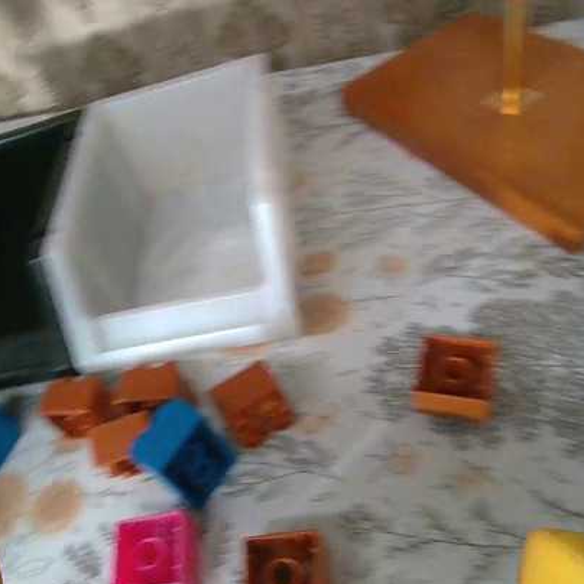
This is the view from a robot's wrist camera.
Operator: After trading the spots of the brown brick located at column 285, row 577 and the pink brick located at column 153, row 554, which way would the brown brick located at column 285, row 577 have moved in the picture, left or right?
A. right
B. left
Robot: B. left
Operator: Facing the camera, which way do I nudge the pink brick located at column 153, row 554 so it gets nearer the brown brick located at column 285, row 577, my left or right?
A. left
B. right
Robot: A. left
